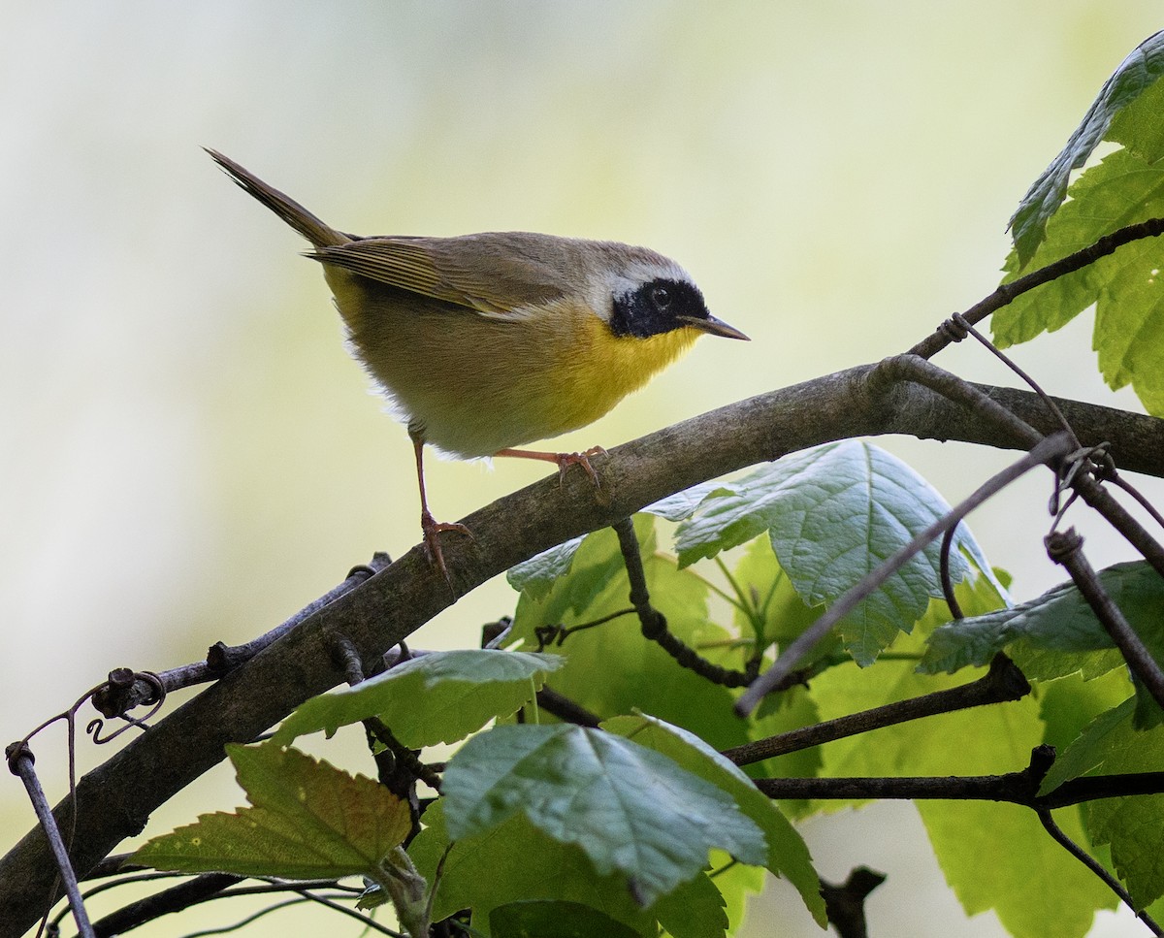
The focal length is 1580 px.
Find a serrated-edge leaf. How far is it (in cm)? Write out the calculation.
Location: (598, 802)
Edge pixels: (449, 762), (766, 846)
Span in the image = sqrt((766 - 449)**2 + (846 - 762)**2) = 328 px
True span ~ 6.3 cm
Distance = focal length * true span / span in the image = 1580 * 6.3 / 328 = 30.3 cm
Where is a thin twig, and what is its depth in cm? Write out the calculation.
Location: (891, 566)
Edge pixels: (735, 700), (1064, 433)
Span in the image = sqrt((1064 - 735)**2 + (700 - 433)**2) = 424 px
True span ~ 7.9 cm
Distance = focal length * true span / span in the image = 1580 * 7.9 / 424 = 29.4 cm
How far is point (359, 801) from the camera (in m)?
0.33
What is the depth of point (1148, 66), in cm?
36.0
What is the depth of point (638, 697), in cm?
45.0
